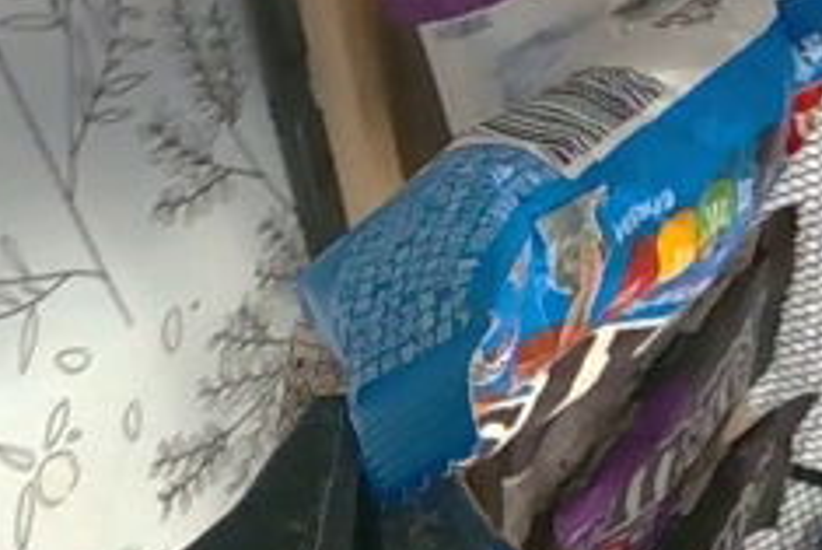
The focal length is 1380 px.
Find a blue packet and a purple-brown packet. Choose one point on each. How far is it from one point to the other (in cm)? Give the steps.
Blue packet: pixel (575, 218), depth ~ 13.4 cm
Purple-brown packet: pixel (613, 509), depth ~ 30.5 cm
Gap in the image plane ~ 6.6 cm
Depth gap = 30.5 - 13.4 = 17.1 cm
Straight-line distance = sqrt(gap in the image plane**2 + depth gap**2) = sqrt(6.6**2 + 17.1**2) = 18.3 cm
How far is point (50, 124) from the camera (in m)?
0.186
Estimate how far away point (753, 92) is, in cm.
16.9
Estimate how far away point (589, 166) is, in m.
0.140
